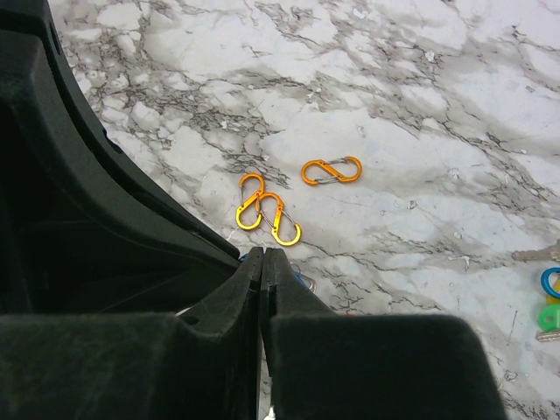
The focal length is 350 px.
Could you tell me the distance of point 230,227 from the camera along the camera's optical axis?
11.60 inches

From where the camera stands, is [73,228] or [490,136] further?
[490,136]

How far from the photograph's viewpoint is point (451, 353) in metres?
0.032

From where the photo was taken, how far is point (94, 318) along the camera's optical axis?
0.112 feet

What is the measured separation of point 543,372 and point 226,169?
0.285 meters

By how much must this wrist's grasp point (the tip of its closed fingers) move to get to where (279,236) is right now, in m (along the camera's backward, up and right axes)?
(-0.137, -0.002, 0.005)

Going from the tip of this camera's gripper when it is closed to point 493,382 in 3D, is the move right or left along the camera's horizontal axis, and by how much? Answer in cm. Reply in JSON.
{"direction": "right", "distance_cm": 2.6}

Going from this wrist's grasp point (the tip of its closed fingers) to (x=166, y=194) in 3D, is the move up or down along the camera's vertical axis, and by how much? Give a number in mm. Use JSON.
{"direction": "up", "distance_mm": 25}

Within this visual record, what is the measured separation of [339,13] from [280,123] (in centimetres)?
14.1

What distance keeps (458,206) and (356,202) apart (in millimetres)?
81

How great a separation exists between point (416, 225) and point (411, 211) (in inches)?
0.48

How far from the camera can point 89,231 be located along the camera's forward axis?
3.73 inches

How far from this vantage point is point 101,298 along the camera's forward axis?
0.113 meters

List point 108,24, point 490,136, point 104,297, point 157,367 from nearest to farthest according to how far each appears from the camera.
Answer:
point 157,367, point 104,297, point 490,136, point 108,24

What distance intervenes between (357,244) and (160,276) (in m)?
0.184

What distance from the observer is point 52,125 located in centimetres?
6.4

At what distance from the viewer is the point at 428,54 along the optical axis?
0.323 m

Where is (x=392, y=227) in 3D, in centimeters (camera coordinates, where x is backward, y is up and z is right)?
(-27.7, -1.2, 8.9)

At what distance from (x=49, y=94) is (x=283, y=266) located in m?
0.080

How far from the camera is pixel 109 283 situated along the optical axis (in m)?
0.116

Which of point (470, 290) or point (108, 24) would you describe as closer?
point (470, 290)

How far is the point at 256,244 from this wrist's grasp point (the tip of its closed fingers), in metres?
0.139

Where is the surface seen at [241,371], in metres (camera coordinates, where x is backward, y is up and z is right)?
(-0.057, -0.027, -0.007)

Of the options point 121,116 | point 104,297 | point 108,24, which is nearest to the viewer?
point 104,297

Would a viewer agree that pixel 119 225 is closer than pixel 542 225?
Yes

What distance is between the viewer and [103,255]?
10.6 cm

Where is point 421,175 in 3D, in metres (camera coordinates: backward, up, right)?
(-0.287, 0.030, 0.117)
